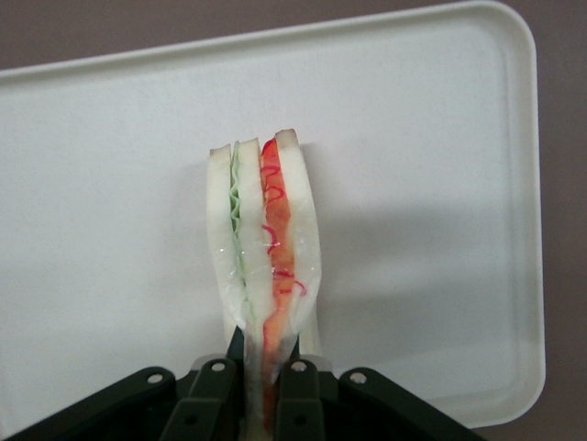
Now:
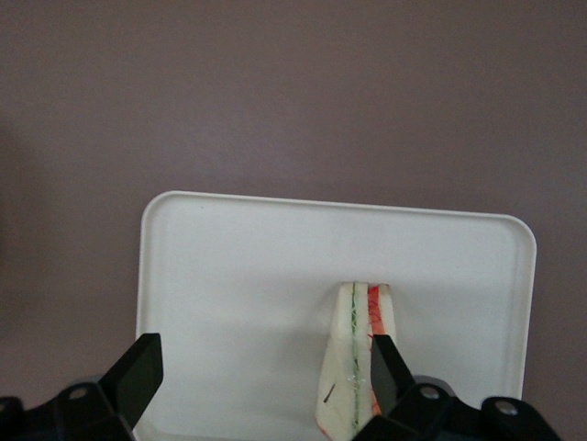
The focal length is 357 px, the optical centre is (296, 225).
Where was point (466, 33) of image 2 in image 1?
out of view
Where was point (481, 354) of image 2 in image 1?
[472, 240]
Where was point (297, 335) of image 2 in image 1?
[191, 274]
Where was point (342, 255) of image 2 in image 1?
[227, 134]
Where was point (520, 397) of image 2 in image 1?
[539, 289]
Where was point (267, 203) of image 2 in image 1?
[85, 75]
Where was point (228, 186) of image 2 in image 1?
[14, 61]
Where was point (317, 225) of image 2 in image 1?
[176, 93]
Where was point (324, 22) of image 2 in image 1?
out of view
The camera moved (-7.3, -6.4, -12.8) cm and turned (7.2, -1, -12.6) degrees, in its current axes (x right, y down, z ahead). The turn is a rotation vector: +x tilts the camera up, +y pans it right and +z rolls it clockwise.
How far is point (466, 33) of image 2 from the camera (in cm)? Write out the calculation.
Same point in image 1: out of view, so can't triangulate
Depth by eye ≈ 34.1 cm
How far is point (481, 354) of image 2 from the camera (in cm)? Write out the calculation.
Same point in image 1: (472, 240)
Lens distortion: small
With the camera's turn undone = (472, 240) rotated by (-7.2, 1, 12.6) degrees = (471, 326)
Shift in y = 326 − 354 = -28 px
Pixels from centre = 326 − 225 = 101 px
Depth = (focal length × move down − pixels from centre × move ahead) / shift = (357 × (-6.4) − 101 × (-12.8)) / (-28) = (-2284.8 − (-1292.8)) / (-28) = -992 / (-28) = 35.4 cm
